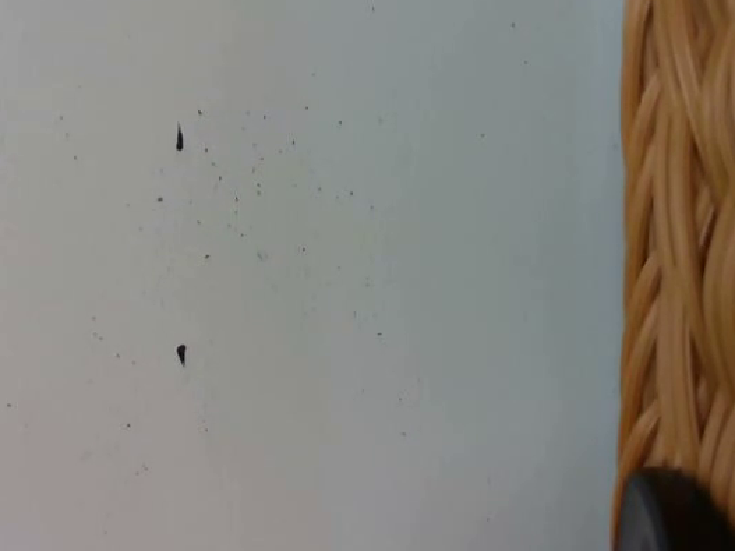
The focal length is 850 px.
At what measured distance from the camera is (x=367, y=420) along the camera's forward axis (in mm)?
247

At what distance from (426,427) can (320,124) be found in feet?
0.310

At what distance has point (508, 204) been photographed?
275 mm

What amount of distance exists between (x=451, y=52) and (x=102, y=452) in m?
0.153

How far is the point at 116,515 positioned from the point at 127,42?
11.8 cm

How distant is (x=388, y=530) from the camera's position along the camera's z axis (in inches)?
9.78

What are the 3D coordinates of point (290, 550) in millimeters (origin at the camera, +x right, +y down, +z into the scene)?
(-21, 75, 235)

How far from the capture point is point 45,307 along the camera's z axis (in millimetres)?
210

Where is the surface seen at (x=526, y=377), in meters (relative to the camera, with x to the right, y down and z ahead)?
(0.052, 0.033, 0.276)

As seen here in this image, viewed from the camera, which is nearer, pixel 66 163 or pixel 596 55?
pixel 66 163

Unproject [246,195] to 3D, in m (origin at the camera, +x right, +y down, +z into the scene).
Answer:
(-0.032, -0.021, 0.230)

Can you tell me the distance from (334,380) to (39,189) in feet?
0.298

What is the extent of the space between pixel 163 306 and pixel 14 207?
0.042m

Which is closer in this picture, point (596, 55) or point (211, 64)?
point (211, 64)

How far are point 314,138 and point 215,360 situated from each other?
2.62 inches

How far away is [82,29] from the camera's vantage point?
0.216 metres

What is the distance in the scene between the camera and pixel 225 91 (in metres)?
0.229

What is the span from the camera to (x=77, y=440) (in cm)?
21.3

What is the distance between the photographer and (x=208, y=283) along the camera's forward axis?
0.740ft

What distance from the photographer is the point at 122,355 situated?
0.218 meters
